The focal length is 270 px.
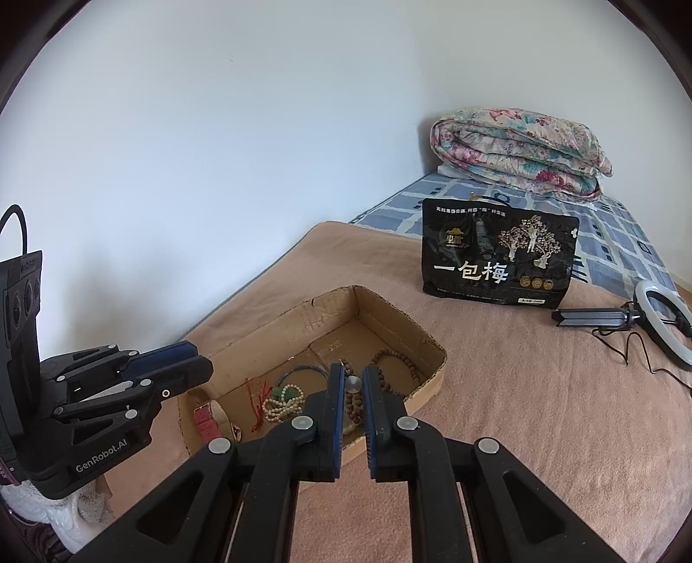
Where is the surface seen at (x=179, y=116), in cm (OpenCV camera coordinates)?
(-26.8, -29.3, 28.1)

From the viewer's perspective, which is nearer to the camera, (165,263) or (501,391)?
(501,391)

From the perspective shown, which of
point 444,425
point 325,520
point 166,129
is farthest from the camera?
point 166,129

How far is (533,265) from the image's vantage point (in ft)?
1.019

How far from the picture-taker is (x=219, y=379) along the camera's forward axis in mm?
288

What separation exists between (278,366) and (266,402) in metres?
0.058

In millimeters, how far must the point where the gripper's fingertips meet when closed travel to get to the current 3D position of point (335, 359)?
197

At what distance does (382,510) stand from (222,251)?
18.10 inches

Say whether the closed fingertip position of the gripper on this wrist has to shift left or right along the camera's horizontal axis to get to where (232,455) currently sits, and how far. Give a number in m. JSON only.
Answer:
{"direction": "left", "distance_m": 0.035}

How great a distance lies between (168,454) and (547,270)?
1.866 feet

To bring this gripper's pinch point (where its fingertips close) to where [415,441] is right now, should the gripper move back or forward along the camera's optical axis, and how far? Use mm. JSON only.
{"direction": "back", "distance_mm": 59}

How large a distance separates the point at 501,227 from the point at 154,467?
55.6 cm

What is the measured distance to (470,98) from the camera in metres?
1.001

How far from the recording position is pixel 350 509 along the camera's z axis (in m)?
0.188

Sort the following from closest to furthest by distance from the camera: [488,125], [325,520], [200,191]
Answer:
[325,520], [200,191], [488,125]

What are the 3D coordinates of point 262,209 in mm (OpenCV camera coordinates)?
(-170, -180, 484)

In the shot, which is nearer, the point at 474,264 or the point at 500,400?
the point at 500,400

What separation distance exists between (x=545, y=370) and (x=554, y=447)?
10.5 centimetres

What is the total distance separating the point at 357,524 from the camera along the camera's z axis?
176 mm

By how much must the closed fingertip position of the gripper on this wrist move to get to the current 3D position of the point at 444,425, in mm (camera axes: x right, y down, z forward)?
(98, 93, 112)

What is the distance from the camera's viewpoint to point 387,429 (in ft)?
0.253

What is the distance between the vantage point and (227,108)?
1.115ft

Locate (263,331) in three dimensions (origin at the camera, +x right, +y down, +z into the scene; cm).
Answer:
(-10.2, 3.6, 30.5)

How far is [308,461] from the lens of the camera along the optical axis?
6.6 centimetres

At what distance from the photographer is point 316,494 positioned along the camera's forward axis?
0.669 ft

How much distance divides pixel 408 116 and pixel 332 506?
3.551 ft
